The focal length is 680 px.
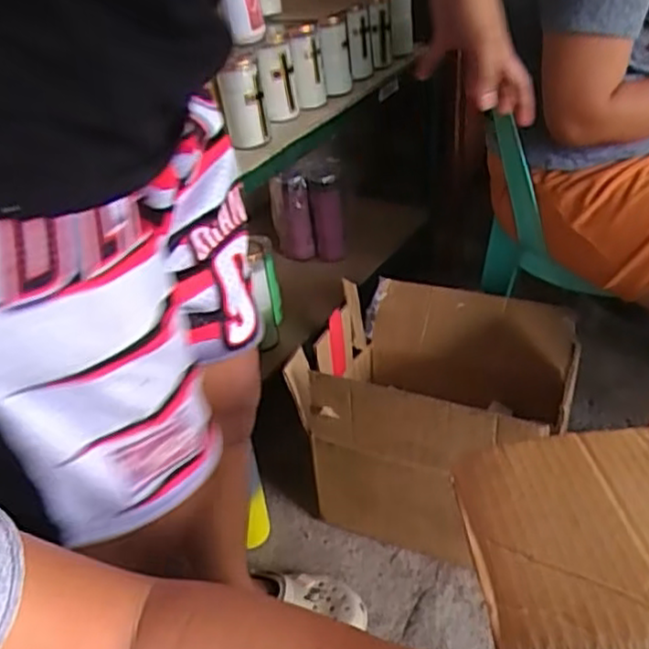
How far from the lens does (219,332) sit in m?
0.66

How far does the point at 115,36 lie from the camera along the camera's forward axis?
347 millimetres

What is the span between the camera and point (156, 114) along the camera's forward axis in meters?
0.41

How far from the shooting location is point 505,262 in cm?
120.4

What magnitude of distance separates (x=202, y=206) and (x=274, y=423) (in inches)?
30.78

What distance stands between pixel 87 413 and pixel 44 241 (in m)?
0.12

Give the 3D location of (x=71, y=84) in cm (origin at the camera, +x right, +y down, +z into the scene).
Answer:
(-12.6, -12.0, 34.1)

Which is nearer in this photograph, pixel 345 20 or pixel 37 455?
pixel 37 455

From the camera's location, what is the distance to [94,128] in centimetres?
35.6

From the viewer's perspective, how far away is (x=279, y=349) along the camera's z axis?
1.42 m

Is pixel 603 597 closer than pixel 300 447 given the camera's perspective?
Yes

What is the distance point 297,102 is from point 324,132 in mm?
134

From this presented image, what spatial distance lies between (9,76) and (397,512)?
0.96 meters

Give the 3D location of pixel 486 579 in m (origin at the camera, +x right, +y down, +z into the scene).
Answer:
(0.081, 0.128, 0.341)

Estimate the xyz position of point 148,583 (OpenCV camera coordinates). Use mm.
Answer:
(-86, 127, 334)

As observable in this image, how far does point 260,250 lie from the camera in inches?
50.79

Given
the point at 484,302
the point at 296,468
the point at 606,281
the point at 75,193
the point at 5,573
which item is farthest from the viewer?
the point at 296,468

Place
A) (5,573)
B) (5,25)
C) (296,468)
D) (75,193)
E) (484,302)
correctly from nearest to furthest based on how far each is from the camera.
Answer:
(5,573) < (5,25) < (75,193) < (484,302) < (296,468)

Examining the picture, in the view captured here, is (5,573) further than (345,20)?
No

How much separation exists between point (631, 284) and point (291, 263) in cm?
93.3

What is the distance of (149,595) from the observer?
0.33 meters

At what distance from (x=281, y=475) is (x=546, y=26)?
95.9 cm

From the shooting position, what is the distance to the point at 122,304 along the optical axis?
0.41 m
